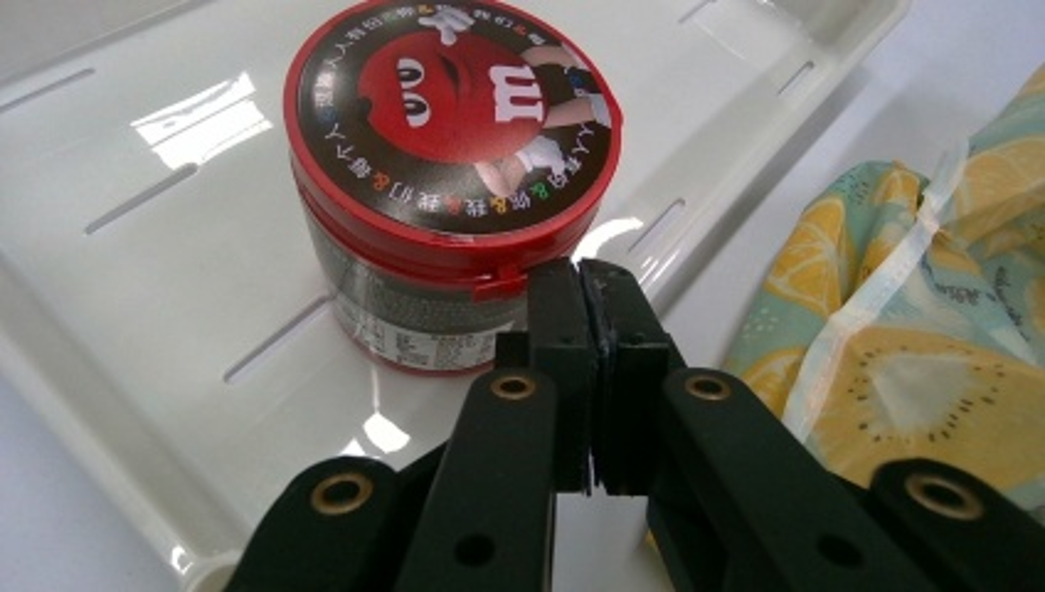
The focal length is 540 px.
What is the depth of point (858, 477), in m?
0.109
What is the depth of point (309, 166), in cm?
10.1
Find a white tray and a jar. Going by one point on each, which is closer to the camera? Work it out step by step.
White tray: at (191, 371), depth ≈ 14.6 cm
Jar: at (452, 114), depth ≈ 11.0 cm
Comparison: 11.0 < 14.6
Answer: jar
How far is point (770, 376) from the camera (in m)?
0.136
